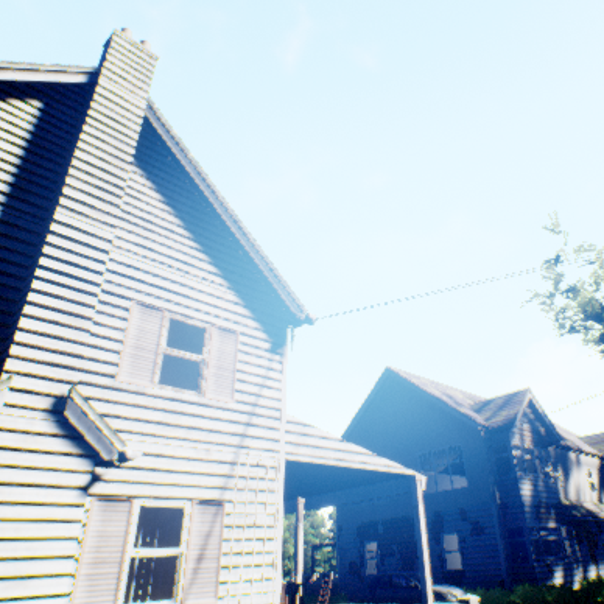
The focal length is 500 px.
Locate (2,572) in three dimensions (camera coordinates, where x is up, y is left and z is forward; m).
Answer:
(-3.41, 3.72, 7.22)

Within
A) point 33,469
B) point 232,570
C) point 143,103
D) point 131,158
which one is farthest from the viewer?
point 143,103

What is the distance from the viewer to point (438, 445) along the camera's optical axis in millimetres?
25274

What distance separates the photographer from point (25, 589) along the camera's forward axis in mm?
7306

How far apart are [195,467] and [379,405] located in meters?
20.6

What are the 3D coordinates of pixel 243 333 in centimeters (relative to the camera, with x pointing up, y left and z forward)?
(-70, 124, 1180)

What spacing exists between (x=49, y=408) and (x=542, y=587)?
20.2 metres

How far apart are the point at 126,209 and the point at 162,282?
1.71 m

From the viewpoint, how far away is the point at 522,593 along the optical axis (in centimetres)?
1987

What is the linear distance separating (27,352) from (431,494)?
21.5 meters

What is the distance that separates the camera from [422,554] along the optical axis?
1311cm

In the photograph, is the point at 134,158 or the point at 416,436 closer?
the point at 134,158

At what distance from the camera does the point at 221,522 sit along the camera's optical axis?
32.5ft

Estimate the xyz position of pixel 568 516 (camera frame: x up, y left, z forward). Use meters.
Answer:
(-10.69, -13.42, 23.91)

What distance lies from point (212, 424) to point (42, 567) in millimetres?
3625

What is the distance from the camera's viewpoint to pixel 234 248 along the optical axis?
12.5 meters

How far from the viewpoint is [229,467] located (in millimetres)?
10418

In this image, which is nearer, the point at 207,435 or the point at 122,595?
the point at 122,595

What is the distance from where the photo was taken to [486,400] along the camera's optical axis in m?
26.5

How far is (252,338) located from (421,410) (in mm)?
17421

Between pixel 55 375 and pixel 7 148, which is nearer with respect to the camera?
pixel 55 375

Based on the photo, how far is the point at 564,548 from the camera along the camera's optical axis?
2303 cm

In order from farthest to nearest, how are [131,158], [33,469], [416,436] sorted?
[416,436]
[131,158]
[33,469]
